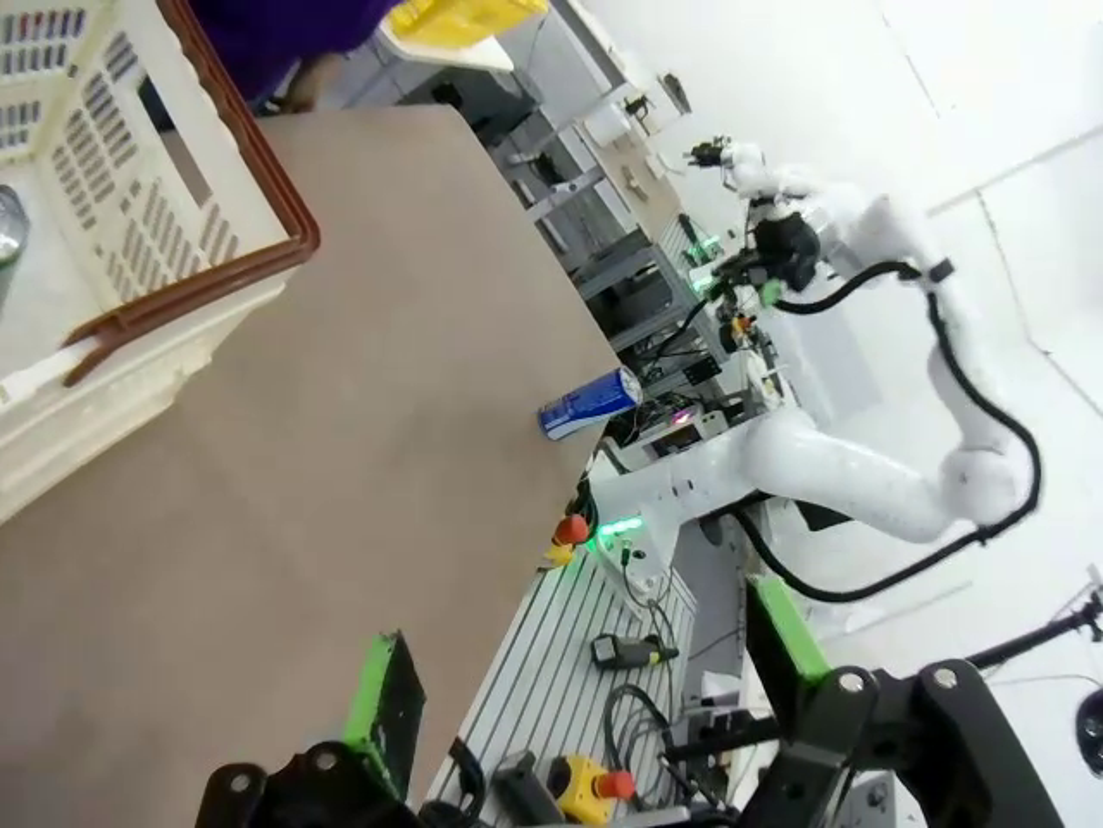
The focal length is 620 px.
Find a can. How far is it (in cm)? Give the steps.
Pixel: (590, 402)
Opposite edges: (541, 430), (638, 381)
Span in pixels = sqrt((638 - 541)^2 + (430 - 381)^2) = 109 px
True span: about 14.0 cm
Distance from the camera = focal length * true span / span in pixels = 620 * 14.0 / 109 = 79.6 cm
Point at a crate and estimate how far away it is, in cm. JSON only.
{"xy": [157, 207], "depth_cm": 30.5}
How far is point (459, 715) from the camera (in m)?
0.50
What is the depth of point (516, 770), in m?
0.64
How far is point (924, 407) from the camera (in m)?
4.12
